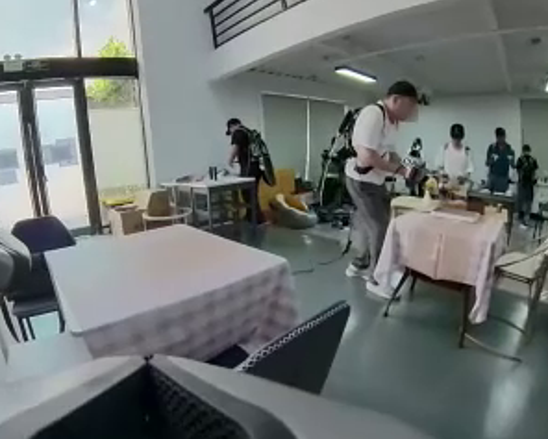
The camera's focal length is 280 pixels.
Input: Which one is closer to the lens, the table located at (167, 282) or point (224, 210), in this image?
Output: The table located at (167, 282) is in front.
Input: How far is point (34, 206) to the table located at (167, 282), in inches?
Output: Best guess: 149.9 inches.
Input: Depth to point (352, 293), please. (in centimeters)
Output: Close to 240.9 centimeters.
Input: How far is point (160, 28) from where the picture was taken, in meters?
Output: About 3.749 meters from the camera.
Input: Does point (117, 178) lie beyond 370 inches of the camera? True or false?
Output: false
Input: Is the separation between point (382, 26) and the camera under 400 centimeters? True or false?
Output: true
